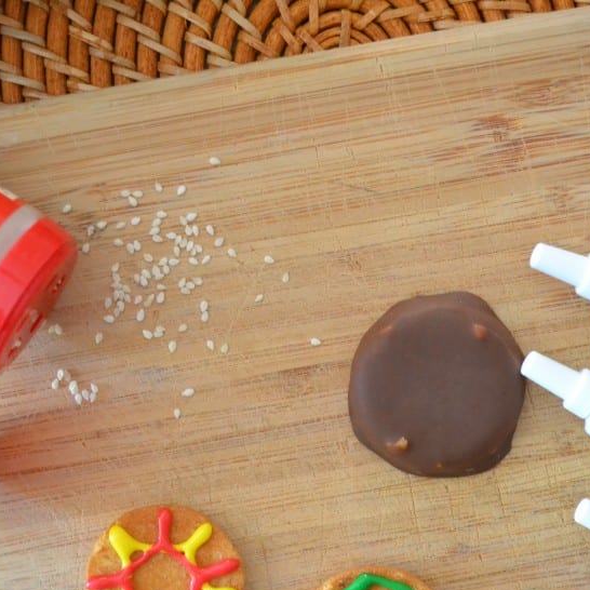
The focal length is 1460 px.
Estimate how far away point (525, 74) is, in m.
0.37
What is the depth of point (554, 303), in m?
0.37
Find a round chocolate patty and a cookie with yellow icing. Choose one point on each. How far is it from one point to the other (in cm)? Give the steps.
Round chocolate patty: pixel (438, 385), depth: about 36.8 cm
Cookie with yellow icing: pixel (165, 581), depth: about 37.1 cm
Gap across the image: about 8.5 cm
Depth gap = 37.1 - 36.8 = 0.3 cm
Total distance = sqrt(gap across the image^2 + depth gap^2) = sqrt(8.5^2 + 0.3^2) = 8.5 cm
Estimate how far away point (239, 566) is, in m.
0.37
